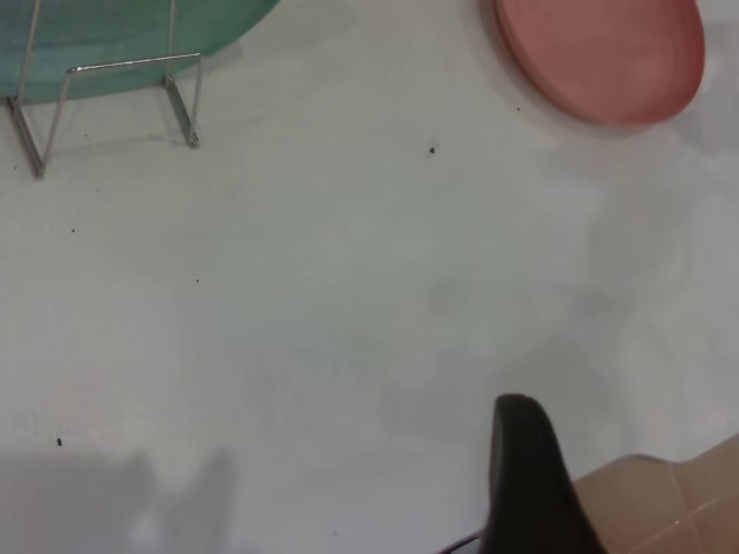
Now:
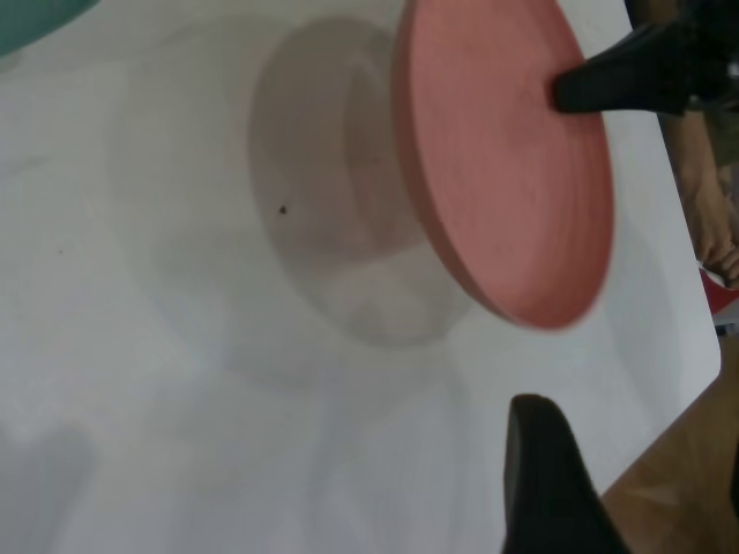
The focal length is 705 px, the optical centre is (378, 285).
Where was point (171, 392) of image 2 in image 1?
[360, 286]
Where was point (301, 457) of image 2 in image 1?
[463, 345]
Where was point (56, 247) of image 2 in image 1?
[281, 183]
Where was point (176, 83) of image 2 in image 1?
[360, 67]
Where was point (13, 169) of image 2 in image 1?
[253, 132]
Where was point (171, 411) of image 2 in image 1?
[361, 299]
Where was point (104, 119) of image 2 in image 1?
[310, 96]
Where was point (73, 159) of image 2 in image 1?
[291, 125]
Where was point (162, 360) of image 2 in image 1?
[353, 263]
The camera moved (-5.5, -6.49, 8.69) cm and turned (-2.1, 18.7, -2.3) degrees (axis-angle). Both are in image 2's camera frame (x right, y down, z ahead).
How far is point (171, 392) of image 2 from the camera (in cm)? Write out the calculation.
Same point in image 1: (360, 286)
Lens distortion: small
Corrected for the turn = (360, 286) rotated by (2.1, -18.7, 2.3) degrees = (120, 254)
Disparity in y = 254 − 392 = -138 px
Pixels from centre = 254 − 285 = -31 px
Depth = (focal length × move down − pixels from centre × move ahead) / disparity = (705 × (-6.49) − (-31) × 8.69) / (-138) = (-4575.45 − (-269.39)) / (-138) = -4306.06 / (-138) = 31.2 cm
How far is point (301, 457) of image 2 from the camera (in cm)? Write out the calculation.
Same point in image 1: (463, 345)
Lens distortion: small
Corrected for the turn = (463, 345) rotated by (2.1, -18.7, 2.3) degrees = (228, 318)
Disparity in y = 318 − 457 = -139 px
Pixels from centre = 318 − 285 = 33 px
Depth = (focal length × move down − pixels from centre × move ahead) / disparity = (705 × (-6.49) − 33 × 8.69) / (-139) = (-4575.45 − 286.77) / (-139) = -4862.22 / (-139) = 35.0 cm
